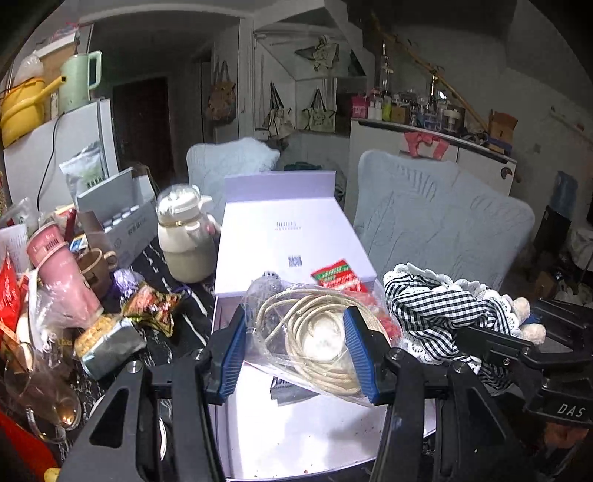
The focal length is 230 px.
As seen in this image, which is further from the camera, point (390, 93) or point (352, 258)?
point (390, 93)

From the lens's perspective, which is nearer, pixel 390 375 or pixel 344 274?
pixel 390 375

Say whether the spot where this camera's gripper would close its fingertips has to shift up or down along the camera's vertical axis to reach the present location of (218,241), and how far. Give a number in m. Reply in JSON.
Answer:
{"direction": "up", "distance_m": 0.051}

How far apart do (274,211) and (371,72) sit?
69.98 inches

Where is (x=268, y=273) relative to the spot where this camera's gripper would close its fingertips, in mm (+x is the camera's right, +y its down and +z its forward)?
(-36, -5, 168)

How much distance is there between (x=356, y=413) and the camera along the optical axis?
197 mm

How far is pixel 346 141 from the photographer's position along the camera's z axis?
182.8 centimetres

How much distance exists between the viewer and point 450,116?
105.1 cm

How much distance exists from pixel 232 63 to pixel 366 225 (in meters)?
1.939

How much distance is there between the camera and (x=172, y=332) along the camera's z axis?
0.286m

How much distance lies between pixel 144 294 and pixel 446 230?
0.587 metres

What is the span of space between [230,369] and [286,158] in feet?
7.193

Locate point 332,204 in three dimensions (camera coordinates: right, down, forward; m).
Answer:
(0.073, -0.092, 0.442)

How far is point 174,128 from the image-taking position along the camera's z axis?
9.203 ft

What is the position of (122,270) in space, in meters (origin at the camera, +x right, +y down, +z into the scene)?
(-0.325, 0.037, 0.336)

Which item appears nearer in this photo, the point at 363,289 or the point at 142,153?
the point at 363,289

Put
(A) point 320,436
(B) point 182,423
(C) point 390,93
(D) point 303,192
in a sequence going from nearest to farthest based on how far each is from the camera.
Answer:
(B) point 182,423 → (A) point 320,436 → (D) point 303,192 → (C) point 390,93

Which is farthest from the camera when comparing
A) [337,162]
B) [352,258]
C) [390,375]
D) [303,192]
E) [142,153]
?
[142,153]

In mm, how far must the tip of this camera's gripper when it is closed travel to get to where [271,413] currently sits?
159

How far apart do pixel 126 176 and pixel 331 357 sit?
1.986 feet

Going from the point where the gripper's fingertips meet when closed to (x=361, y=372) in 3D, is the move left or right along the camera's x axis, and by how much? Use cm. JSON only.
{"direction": "right", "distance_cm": 2.7}

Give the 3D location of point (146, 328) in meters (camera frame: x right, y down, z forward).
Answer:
(-0.233, 0.121, 0.285)

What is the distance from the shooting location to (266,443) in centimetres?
16.9

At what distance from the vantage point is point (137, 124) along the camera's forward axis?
2.384 meters

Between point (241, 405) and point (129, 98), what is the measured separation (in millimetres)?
3856

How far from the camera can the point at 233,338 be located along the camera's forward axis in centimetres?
8.9

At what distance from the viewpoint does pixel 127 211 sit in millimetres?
429
